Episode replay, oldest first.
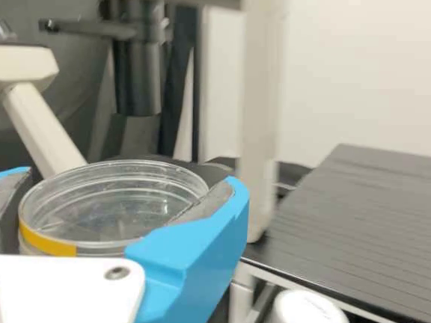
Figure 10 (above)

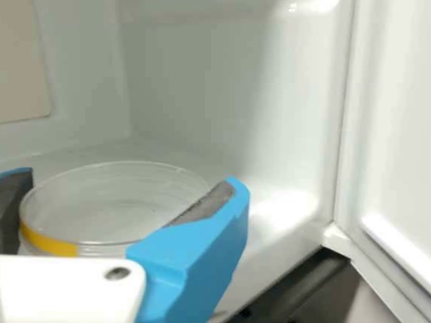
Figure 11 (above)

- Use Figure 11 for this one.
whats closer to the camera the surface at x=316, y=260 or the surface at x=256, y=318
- In the comparison between the surface at x=316, y=260 and the surface at x=256, y=318, the closer to the camera is the surface at x=256, y=318.
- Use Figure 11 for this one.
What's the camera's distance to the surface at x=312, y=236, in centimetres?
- The estimated depth of the surface at x=312, y=236 from the camera is 23.0 centimetres.
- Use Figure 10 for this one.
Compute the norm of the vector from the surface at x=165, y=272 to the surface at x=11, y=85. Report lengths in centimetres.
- Going straight from the surface at x=165, y=272 to the surface at x=11, y=85 covers 43.5 centimetres.
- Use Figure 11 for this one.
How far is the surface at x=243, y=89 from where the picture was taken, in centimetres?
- The picture puts the surface at x=243, y=89 at a depth of 25.6 centimetres.
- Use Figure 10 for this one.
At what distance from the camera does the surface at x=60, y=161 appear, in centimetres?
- By my estimate, the surface at x=60, y=161 is 39.5 centimetres from the camera.
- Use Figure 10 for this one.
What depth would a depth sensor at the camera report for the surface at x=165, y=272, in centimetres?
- Measured from the camera, the surface at x=165, y=272 is 7.0 centimetres away.
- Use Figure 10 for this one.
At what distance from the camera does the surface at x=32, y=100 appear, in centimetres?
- The estimated depth of the surface at x=32, y=100 from the camera is 42.0 centimetres.
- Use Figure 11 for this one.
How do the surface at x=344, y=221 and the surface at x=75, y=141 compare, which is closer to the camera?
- Of the surface at x=344, y=221 and the surface at x=75, y=141, the lower depth value goes to the surface at x=344, y=221.
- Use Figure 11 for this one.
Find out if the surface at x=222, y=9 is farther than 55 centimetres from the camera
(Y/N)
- N
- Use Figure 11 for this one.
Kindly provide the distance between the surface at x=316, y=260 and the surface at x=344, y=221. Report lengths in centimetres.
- Between the surface at x=316, y=260 and the surface at x=344, y=221, the distance is 3.5 centimetres.
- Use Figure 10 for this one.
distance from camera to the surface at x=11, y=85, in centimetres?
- The range from the camera to the surface at x=11, y=85 is 41.6 centimetres.
